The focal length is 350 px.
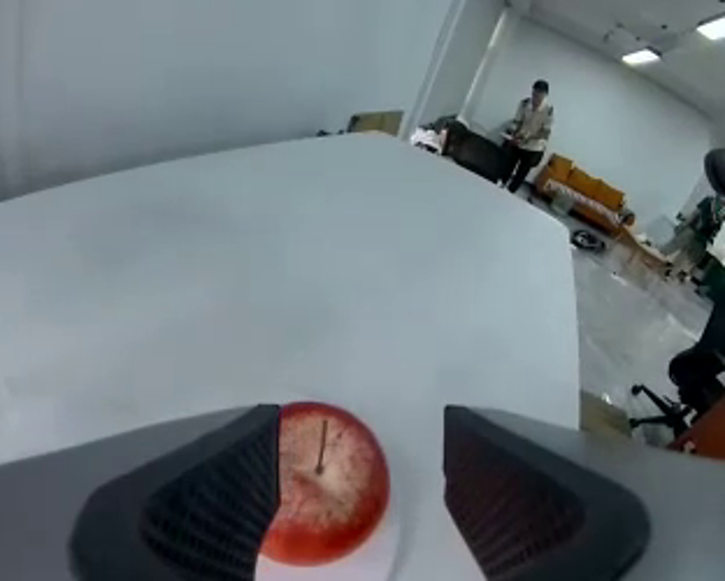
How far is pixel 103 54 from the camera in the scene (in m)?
0.331

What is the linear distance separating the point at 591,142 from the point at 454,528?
605.6cm

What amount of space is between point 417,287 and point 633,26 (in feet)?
16.915

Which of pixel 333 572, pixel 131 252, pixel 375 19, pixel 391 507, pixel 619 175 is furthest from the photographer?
pixel 619 175

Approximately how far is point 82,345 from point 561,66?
608.6 centimetres

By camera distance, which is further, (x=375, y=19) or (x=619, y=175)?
(x=619, y=175)

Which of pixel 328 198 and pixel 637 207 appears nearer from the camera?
pixel 328 198

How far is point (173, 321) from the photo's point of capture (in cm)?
25.5

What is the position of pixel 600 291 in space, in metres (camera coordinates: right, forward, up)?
(2.575, 3.386, -0.065)

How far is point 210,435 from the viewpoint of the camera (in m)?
0.074

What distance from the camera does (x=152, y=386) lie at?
211 millimetres

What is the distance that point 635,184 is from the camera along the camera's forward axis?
4.582 m

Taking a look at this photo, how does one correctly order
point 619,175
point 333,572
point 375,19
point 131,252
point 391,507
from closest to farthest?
point 333,572
point 391,507
point 131,252
point 375,19
point 619,175

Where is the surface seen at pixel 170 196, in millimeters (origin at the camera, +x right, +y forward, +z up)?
(-228, 375, 108)

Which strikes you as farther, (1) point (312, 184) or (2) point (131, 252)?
(1) point (312, 184)

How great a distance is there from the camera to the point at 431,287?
15.87 inches

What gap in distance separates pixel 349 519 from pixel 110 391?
6.66 inches

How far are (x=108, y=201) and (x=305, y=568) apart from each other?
1.265ft

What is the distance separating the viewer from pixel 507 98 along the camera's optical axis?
183.18 inches

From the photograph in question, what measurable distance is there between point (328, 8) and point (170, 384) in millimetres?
861

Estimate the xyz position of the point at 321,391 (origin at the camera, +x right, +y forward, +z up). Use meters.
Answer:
(-0.030, 0.257, -0.075)

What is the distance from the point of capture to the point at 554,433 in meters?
0.073

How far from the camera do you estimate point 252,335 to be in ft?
0.893
